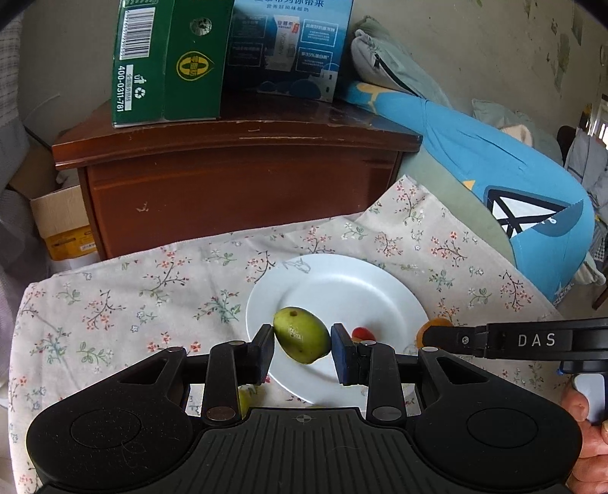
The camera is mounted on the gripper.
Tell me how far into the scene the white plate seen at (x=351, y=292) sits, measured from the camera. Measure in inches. 13.3 inches
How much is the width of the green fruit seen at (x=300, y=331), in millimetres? 24 millimetres
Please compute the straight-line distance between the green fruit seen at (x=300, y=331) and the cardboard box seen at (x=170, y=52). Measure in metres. 0.264 metres
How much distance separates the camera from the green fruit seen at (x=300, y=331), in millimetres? 140 millimetres
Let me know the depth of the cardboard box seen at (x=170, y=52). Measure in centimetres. 18.6 centimetres
